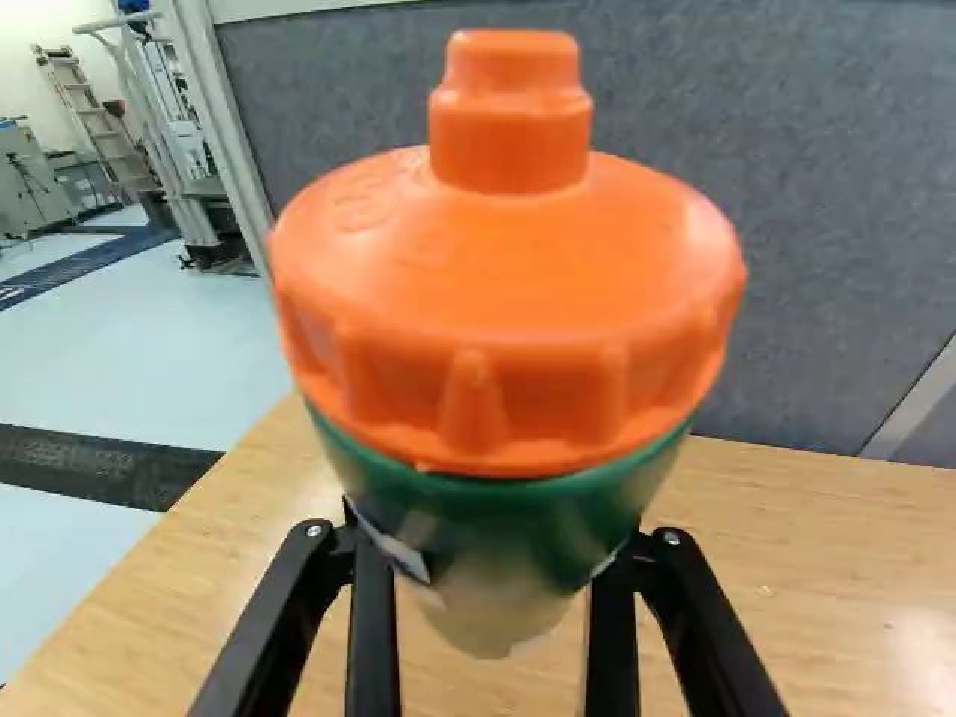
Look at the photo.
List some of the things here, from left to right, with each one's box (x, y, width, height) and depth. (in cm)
- white metal frame: [73, 10, 145, 236], 243.0 cm
- gray fabric partition: [217, 0, 739, 454], 30.4 cm

